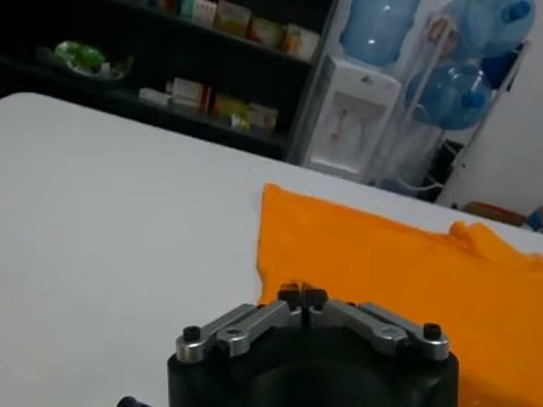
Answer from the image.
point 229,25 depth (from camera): 63.8 inches
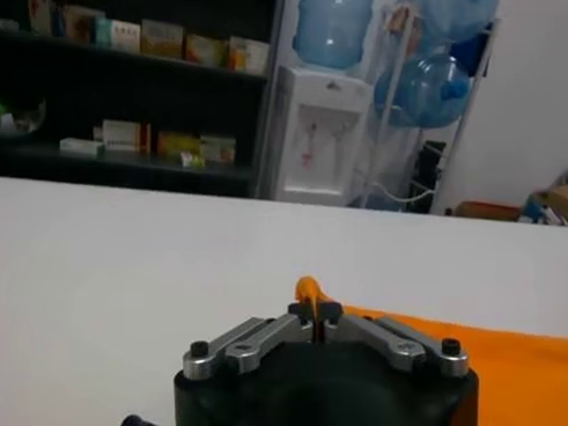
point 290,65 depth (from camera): 57.1 inches
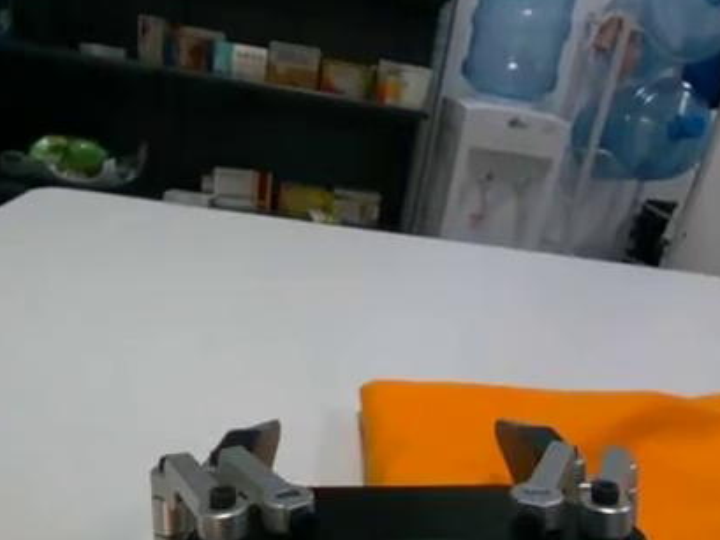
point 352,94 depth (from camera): 68.3 inches
